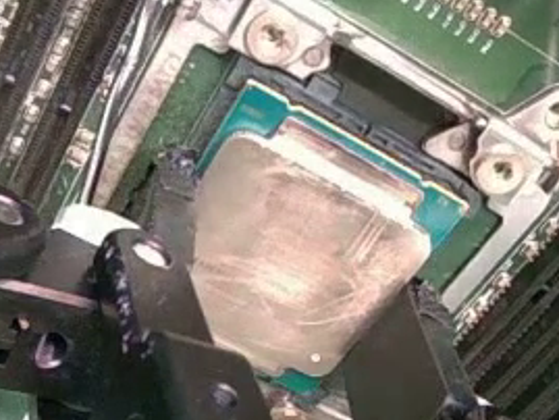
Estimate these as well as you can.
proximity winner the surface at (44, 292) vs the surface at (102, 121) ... the surface at (44, 292)
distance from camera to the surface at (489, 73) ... 15 centimeters
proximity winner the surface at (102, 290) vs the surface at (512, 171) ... the surface at (102, 290)
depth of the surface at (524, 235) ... 16 centimeters
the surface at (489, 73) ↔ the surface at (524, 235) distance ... 3 centimeters
